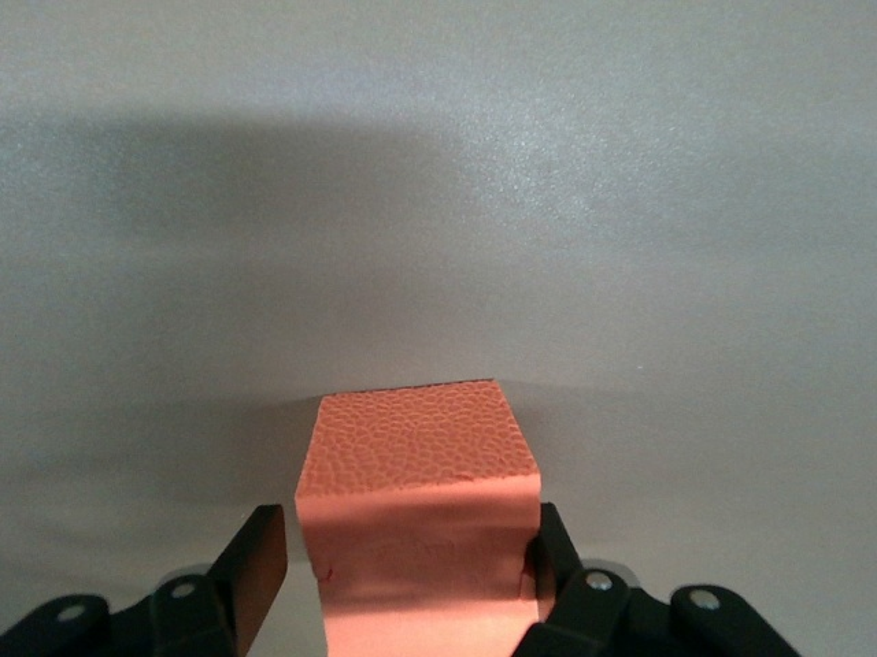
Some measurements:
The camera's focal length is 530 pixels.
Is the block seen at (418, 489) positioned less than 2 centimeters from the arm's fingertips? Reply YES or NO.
NO.

